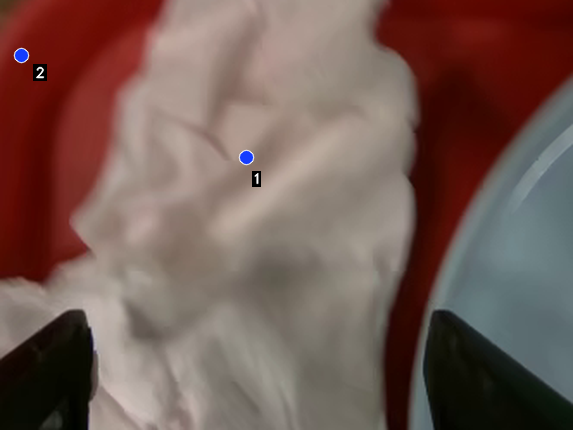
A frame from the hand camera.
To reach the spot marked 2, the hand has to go left.
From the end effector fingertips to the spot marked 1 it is 1.4 in.
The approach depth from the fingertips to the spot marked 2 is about 1.7 in.
